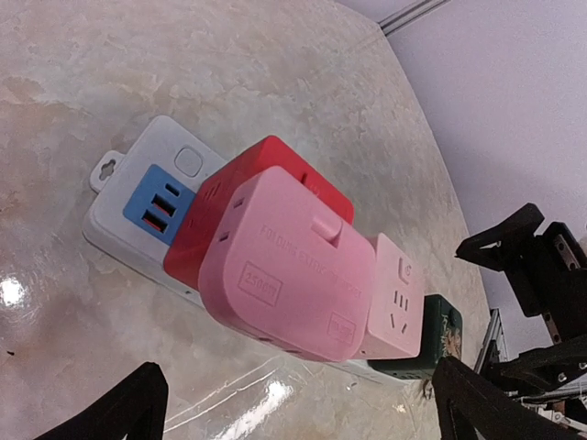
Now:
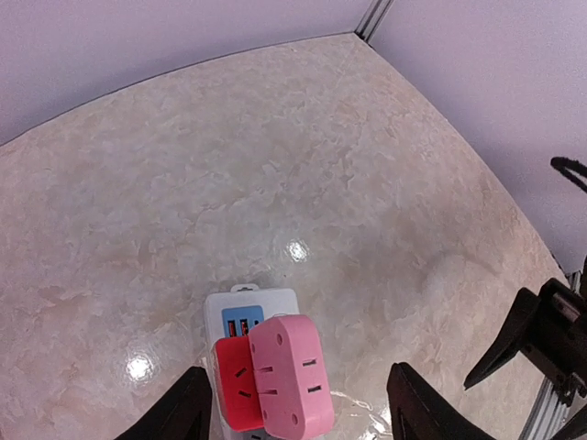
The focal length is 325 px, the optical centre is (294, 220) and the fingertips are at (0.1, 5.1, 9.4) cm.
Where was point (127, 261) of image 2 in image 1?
[140, 92]
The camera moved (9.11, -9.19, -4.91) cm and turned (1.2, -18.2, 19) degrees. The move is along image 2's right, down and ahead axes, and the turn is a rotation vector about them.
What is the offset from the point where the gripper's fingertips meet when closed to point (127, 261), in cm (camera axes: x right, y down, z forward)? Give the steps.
Match in image 1: (140, 92)
Lens distortion: too large to triangulate
Depth ≈ 26.8 cm
Right of the camera ≈ -15.3 cm
Down from the camera ≈ 3.8 cm
Offset = (right, down, depth) − fingertips = (-15.3, 3.8, 26.8) − (0.1, 5.1, 9.4) = (-15.4, -1.3, 17.4) cm
Is that point where the fingertips would close? no
